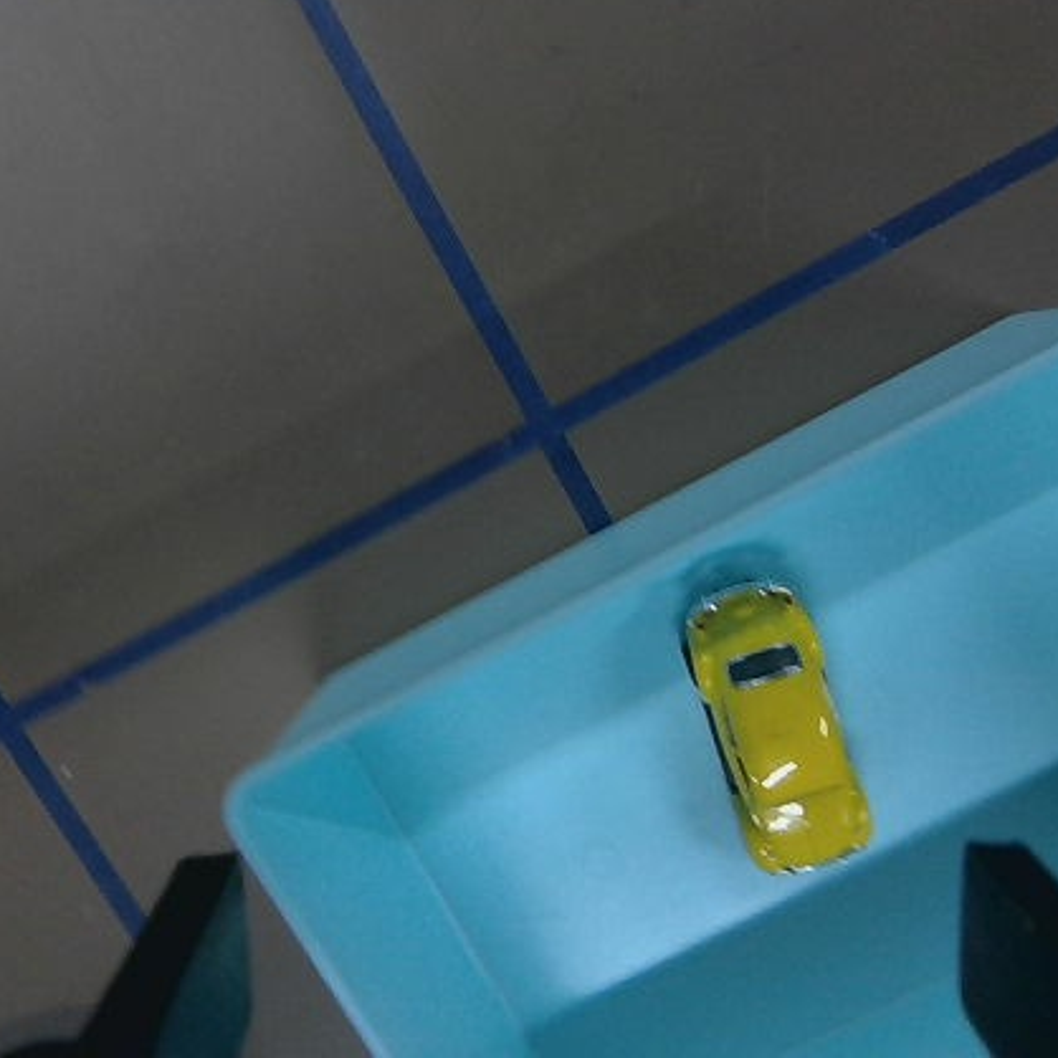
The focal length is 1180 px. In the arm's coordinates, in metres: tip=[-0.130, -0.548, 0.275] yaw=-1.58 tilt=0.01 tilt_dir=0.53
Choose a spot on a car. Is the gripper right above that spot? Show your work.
Car: pixel (753, 654)
Going straight down, the gripper lands at: (548, 529)
Gap right in the picture ~ 0.069 m
Gap up in the picture ~ -0.039 m
Picture right, in the arm's axes = (cos(yaw), sin(yaw)) = (cos(-1.58), sin(-1.58)) = (-0.009, -1.000)
Picture up, in the arm's axes = (-sin(yaw), cos(yaw)) = (1.000, -0.009)
Move = gap right * picture right + gap up * picture up = 0.069 * (-0.009, -1.000) + (-0.039) * (1.000, -0.009) = (-0.040, -0.069) m
Target = tip + move = (-0.130, -0.548) + (-0.040, -0.069) = (-0.170, -0.617) m
Distance to move = sqrt((-0.040)**2 + (-0.069)**2) = 0.080 m
Lined up (within 0.02 m)? 0.080 >= 0.02, so no
